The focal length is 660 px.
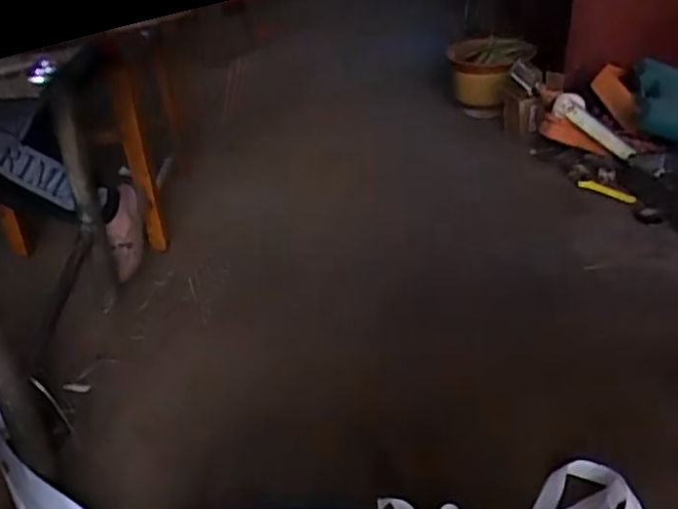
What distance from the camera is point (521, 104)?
1.624 meters

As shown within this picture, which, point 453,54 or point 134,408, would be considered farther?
point 453,54

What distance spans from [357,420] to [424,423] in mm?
118

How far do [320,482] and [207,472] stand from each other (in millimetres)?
212

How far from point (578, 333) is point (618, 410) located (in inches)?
5.55

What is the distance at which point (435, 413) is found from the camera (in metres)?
1.152

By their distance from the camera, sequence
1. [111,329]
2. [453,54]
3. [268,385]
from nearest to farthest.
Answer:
[268,385], [111,329], [453,54]

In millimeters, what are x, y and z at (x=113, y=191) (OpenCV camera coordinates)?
(-492, -137, 1414)

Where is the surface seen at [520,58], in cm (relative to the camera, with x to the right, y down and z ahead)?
(44.2, -47.8, 164.4)

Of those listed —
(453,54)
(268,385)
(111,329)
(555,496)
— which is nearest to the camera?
(555,496)

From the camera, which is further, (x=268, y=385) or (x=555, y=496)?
(x=268, y=385)

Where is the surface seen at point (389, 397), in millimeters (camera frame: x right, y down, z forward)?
(87, 249, 1161)

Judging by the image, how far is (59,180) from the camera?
1.229 metres

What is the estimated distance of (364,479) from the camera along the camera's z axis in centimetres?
120.6

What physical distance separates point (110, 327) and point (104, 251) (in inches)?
7.67

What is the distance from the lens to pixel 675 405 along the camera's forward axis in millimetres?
1133

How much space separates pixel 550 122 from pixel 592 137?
113 mm

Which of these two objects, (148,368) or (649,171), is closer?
(148,368)

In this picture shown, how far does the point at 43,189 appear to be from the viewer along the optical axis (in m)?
1.224

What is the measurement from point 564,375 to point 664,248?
0.453m

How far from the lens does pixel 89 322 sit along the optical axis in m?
1.448

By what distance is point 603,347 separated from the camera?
1.166m

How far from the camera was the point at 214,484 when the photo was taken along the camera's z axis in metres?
1.229
